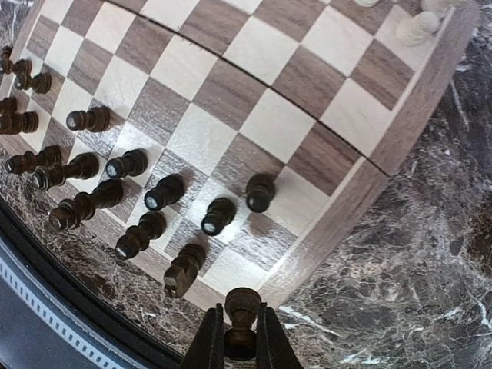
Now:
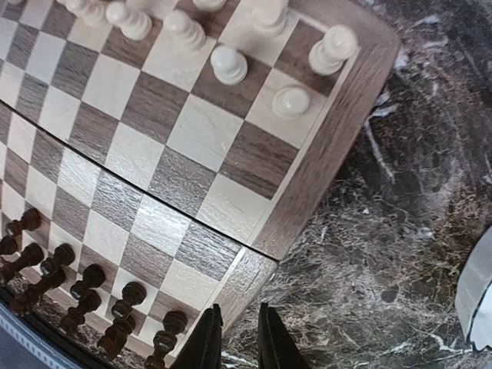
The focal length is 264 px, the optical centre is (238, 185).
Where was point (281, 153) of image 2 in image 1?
[402, 71]
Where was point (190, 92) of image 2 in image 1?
[328, 4]
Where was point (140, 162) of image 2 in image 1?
[268, 56]
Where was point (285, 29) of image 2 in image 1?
out of view
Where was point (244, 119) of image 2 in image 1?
[373, 36]
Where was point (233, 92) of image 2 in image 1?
[365, 13]
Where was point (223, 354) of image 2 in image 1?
[287, 309]
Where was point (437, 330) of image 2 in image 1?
[484, 298]
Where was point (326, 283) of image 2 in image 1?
[409, 223]
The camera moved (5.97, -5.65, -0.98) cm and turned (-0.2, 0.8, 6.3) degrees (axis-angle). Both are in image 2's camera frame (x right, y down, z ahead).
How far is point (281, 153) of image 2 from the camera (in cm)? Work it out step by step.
In image 1: (402, 71)
Lens distortion: too large to triangulate
Depth ≈ 12.8 cm
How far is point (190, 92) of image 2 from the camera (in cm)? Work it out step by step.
In image 1: (328, 4)
Lens distortion: too large to triangulate
Depth ≈ 12.4 cm
